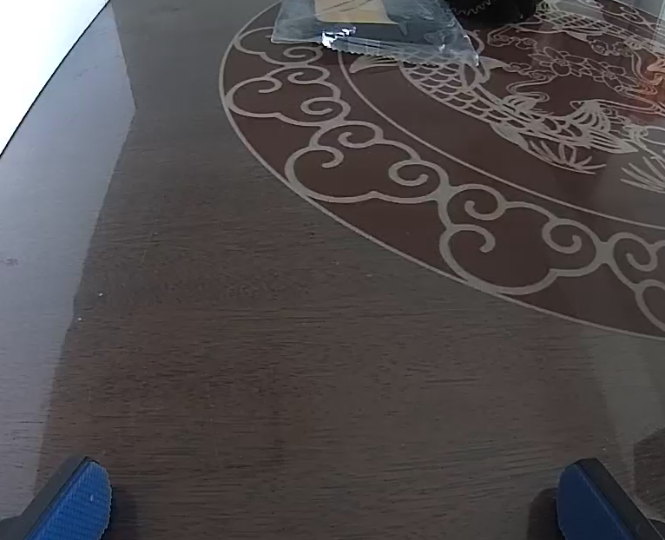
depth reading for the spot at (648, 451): 4.5 inches.
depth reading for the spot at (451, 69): 9.3 inches.
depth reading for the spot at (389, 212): 6.7 inches.
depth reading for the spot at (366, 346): 5.4 inches.
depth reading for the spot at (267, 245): 6.3 inches.
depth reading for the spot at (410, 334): 5.4 inches.
